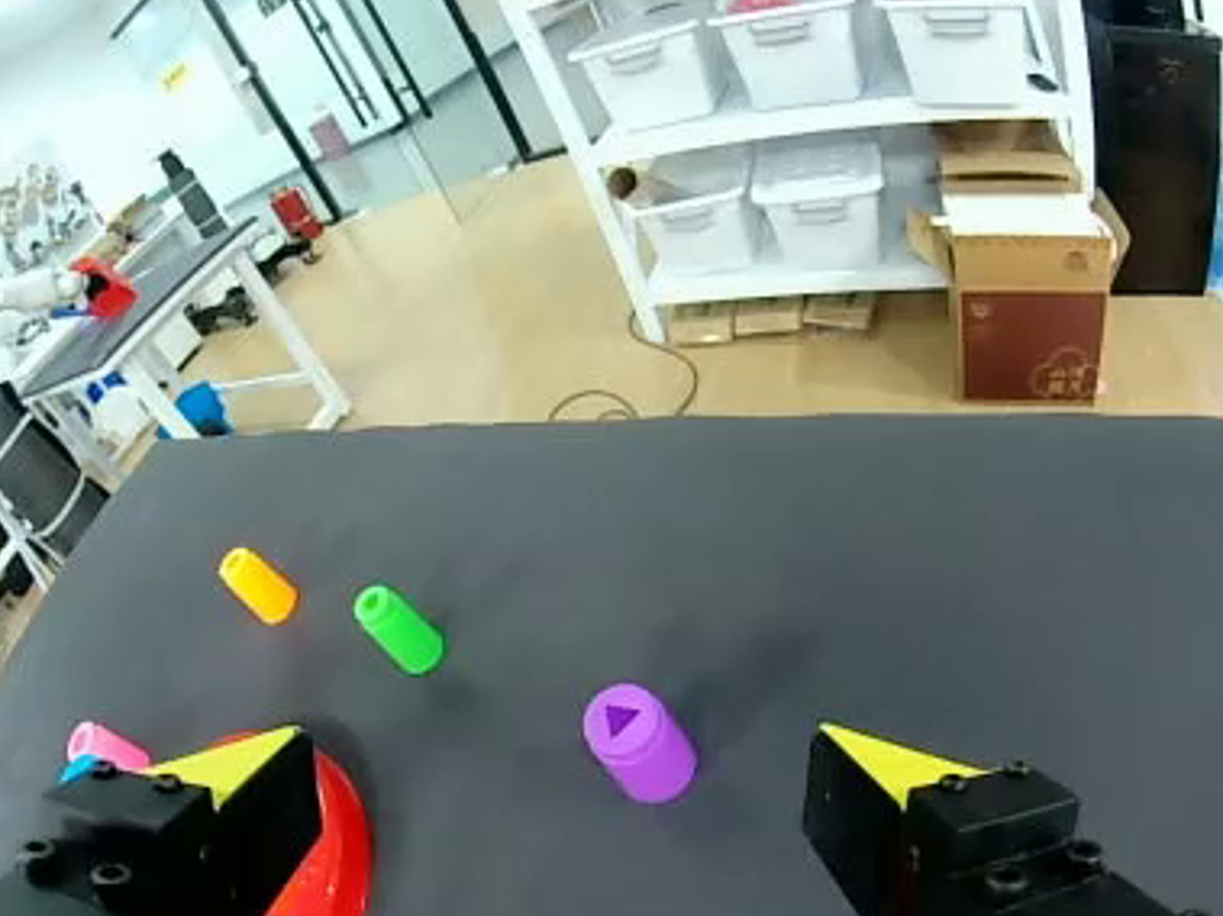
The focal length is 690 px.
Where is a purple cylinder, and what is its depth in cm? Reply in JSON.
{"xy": [630, 740], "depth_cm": 24.3}
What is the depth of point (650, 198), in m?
1.615
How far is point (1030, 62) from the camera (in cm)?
100.1
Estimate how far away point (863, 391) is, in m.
1.483
